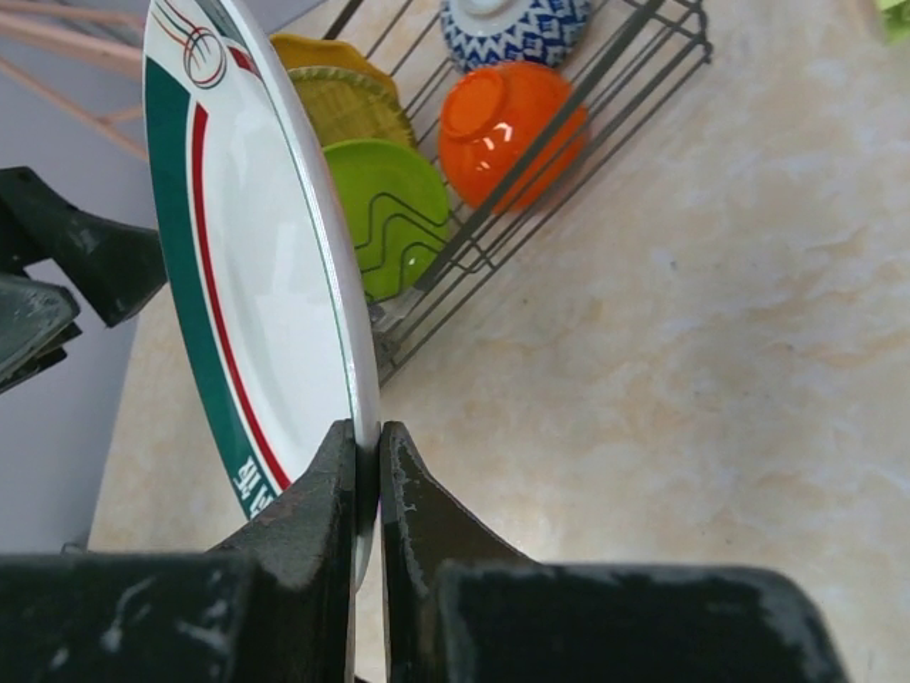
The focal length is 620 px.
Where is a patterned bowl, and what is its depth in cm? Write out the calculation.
Pixel: (496, 29)
Opposite edges: (444, 36), (580, 36)
Apparent size = 580 - 444 = 136 px
Physical size: about 10.1 cm
Depth = focal length * physical size / apparent size = 620 * 10.1 / 136 = 46.0 cm
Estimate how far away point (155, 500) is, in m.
0.722
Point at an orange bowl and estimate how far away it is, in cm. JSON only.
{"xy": [508, 96], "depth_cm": 40.1}
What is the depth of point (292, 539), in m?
0.078
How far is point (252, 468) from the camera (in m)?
0.263
